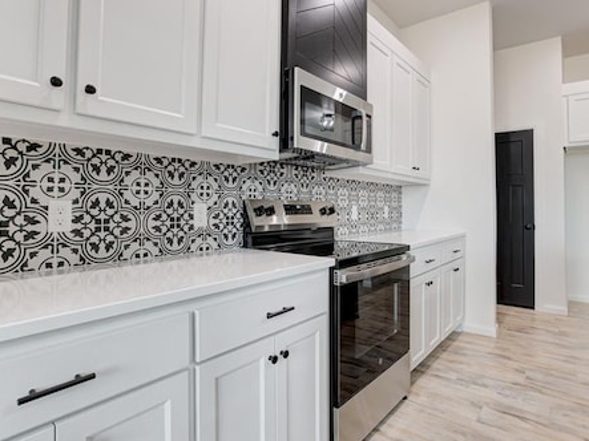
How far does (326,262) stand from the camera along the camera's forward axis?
1467mm

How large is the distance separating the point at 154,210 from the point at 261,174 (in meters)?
0.66

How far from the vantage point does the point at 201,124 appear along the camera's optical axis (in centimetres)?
142

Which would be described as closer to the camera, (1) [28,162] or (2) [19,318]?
(2) [19,318]

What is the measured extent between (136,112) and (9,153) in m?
0.41

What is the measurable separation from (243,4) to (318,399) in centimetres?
168

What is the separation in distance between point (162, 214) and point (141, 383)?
83cm

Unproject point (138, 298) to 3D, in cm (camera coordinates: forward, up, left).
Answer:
(90, -19, 37)

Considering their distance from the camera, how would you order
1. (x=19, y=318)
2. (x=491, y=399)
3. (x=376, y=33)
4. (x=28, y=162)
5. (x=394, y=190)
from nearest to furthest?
(x=19, y=318) < (x=28, y=162) < (x=491, y=399) < (x=376, y=33) < (x=394, y=190)

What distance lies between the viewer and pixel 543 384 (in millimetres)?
2186

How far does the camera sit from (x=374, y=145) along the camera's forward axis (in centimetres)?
255

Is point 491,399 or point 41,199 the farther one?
point 491,399

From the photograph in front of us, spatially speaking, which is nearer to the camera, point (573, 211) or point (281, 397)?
point (281, 397)

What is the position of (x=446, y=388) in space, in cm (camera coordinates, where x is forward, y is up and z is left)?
(218, -106, -96)

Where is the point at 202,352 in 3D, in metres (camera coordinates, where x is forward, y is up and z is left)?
(1.05, -0.38, 0.26)

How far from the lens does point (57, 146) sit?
133 cm

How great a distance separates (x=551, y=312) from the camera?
12.0 ft

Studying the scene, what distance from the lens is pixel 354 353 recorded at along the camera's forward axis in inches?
63.5

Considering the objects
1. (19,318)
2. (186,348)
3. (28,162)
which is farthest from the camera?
(28,162)

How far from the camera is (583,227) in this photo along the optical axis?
4036mm

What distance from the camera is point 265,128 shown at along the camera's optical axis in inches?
64.9

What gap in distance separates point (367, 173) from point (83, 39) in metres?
1.85

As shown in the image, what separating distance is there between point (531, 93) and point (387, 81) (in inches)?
87.6
